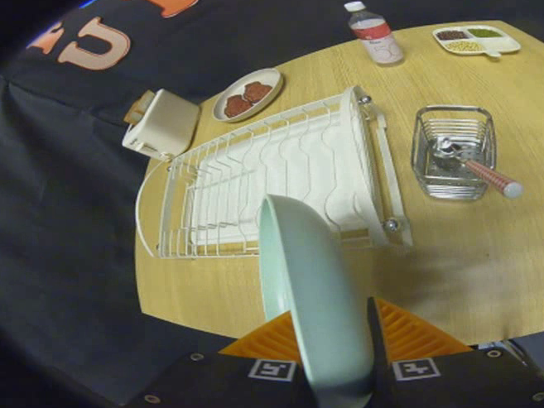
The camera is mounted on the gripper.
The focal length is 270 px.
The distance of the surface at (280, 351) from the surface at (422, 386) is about 5.6 cm.
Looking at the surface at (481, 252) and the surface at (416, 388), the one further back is the surface at (481, 252).
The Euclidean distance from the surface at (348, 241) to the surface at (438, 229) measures 11.0 cm.
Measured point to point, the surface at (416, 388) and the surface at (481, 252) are 25.0 cm apart.
